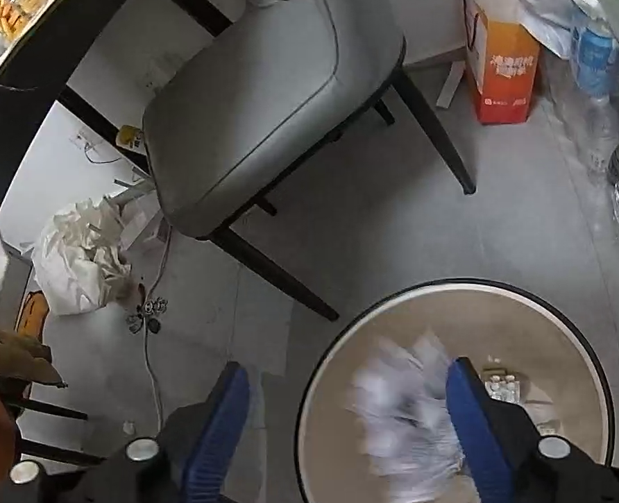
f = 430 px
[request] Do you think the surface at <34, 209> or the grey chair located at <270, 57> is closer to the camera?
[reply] grey chair located at <270, 57>
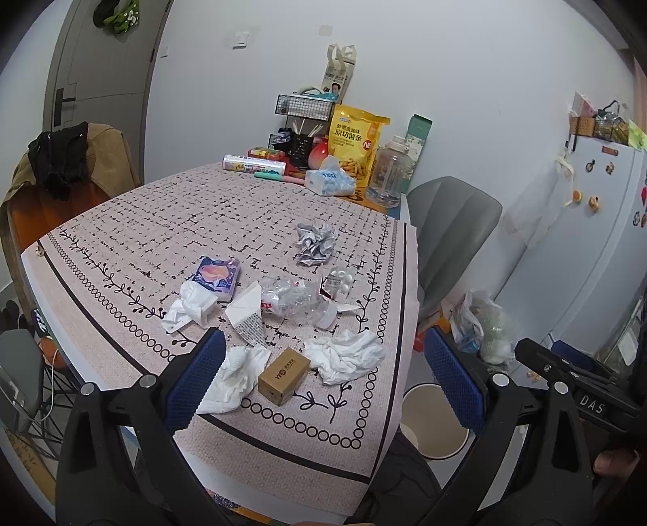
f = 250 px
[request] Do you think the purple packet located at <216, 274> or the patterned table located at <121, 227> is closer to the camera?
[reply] purple packet
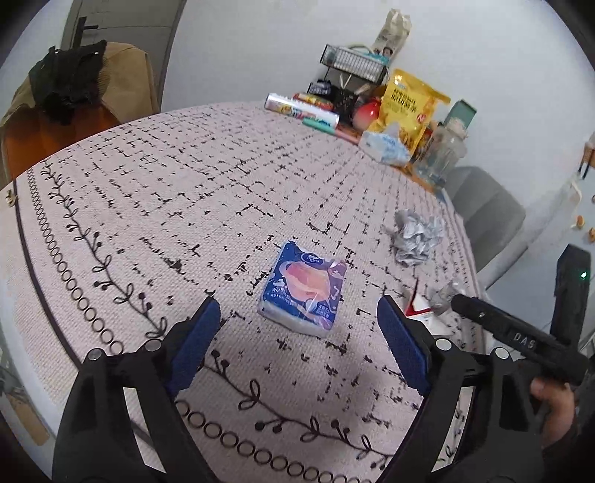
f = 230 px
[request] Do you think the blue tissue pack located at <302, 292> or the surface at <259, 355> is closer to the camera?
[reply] surface at <259, 355>
